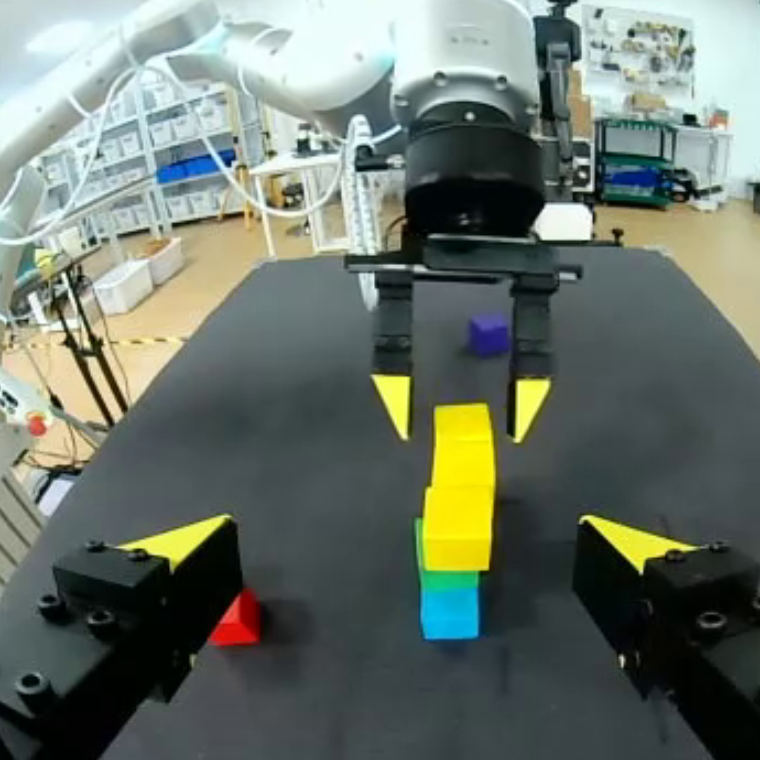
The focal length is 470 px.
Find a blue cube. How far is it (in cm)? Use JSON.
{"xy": [446, 609], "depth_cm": 22.0}
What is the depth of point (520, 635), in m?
0.224
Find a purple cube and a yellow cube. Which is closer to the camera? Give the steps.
Purple cube: at (490, 338), depth: about 45.7 cm
Yellow cube: at (457, 509), depth: about 20.1 cm
Depths: 20.1 < 45.7
Closer to the camera: yellow cube
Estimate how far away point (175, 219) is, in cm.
422.4
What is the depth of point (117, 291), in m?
2.471
